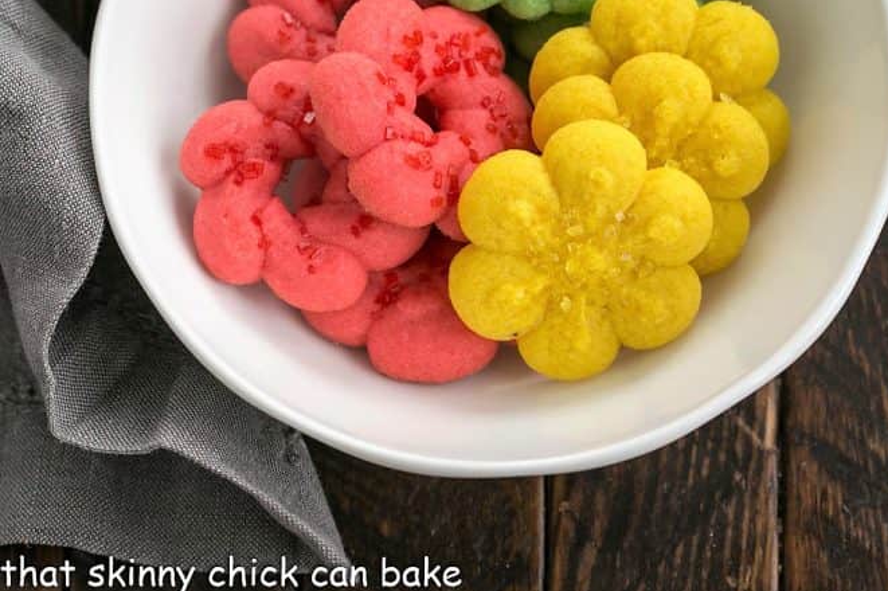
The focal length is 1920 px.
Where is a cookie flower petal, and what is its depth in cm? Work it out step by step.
Pixel: (594, 171)
Opposite edges: (591, 229), (597, 120)
Span in the image = √((597 − 591)² + (229 − 120)²) = 109 px
Actual span ≈ 1.7 cm
Distance from the camera = focal length × actual span / span in the image = 1920 × 1.7 / 109 = 29.9 cm
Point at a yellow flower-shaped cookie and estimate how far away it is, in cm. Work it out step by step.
Pixel: (673, 92)
Opposite edges: (590, 19), (767, 169)
Span in the image = √((767 − 590)² + (169 − 19)²) = 232 px
Actual span ≈ 3.9 cm
Distance from the camera = focal length × actual span / span in the image = 1920 × 3.9 / 232 = 32.3 cm
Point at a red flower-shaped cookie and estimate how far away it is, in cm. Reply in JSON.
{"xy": [415, 105], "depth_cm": 33.0}
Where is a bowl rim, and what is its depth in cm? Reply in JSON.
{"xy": [593, 453], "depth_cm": 30.1}
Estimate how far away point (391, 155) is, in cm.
31.1
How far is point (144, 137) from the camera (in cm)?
32.7
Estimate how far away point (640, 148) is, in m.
0.313
